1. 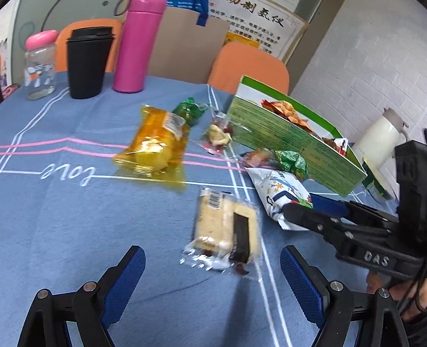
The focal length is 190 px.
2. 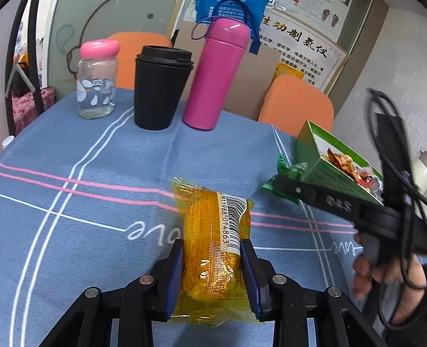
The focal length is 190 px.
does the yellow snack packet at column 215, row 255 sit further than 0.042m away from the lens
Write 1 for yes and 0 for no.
1
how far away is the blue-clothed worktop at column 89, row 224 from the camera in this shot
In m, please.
0.138m
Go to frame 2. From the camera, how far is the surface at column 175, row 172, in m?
0.222m
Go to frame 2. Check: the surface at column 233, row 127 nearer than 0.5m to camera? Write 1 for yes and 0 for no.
1
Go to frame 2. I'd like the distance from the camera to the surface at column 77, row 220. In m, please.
0.136m
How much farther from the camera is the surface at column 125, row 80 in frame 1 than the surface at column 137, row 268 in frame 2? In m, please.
0.154m
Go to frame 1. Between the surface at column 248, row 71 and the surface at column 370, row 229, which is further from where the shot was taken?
The surface at column 248, row 71
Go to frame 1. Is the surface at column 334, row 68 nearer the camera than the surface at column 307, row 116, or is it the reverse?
The surface at column 307, row 116
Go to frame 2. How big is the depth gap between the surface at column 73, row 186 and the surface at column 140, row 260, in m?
0.027m
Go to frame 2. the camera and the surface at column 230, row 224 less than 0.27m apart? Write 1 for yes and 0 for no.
1
